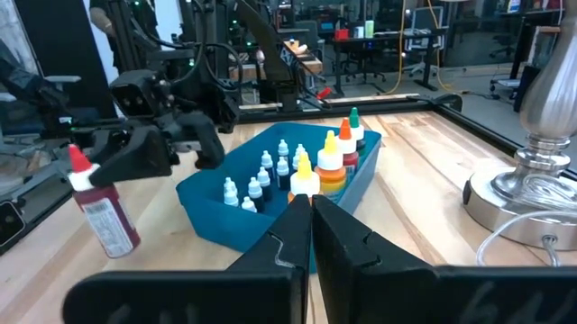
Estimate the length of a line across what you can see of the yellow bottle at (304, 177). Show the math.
Physical span ≈ 2.6 cm
Edges: (290, 177), (319, 177)
Span in pixels = 319 - 290 = 29 px
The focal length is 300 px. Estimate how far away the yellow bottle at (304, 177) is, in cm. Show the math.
Depth = focal length · physical span / span in pixels = 300 · 2.6 / 29 = 26.9 cm
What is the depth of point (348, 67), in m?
3.595
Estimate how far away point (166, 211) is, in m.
0.402
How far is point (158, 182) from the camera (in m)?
0.483
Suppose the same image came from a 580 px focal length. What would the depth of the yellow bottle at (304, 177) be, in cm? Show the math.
Depth = focal length · physical span / span in pixels = 580 · 2.6 / 29 = 52.0 cm
